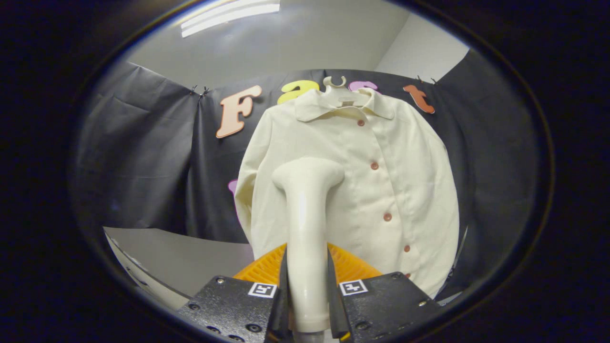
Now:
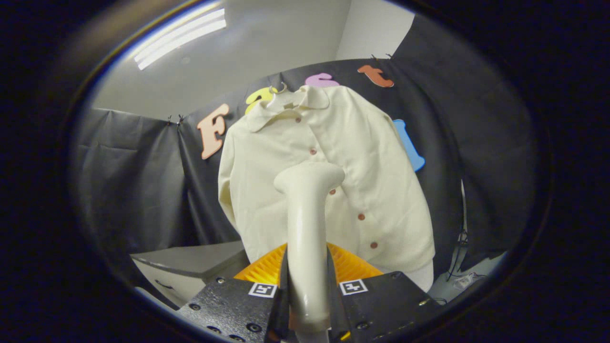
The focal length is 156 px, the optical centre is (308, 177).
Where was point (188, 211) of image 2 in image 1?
[183, 192]
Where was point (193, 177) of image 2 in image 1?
[199, 155]
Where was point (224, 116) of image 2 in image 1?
[253, 98]
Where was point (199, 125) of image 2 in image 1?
[223, 101]
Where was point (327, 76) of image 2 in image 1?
[373, 86]
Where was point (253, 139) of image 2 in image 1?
[300, 130]
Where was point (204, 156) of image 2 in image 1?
[219, 135]
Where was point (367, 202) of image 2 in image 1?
[414, 233]
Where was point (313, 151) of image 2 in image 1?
[375, 166]
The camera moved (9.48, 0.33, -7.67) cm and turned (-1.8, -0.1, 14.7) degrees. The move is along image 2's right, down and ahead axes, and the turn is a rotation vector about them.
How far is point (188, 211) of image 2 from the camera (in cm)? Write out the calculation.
Same point in image 1: (183, 192)
Lens distortion: too large to triangulate
Depth by eye ≈ 62.9 cm
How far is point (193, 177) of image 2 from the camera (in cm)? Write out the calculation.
Same point in image 1: (199, 155)
Lens distortion: too large to triangulate
Depth by eye ≈ 72.0 cm
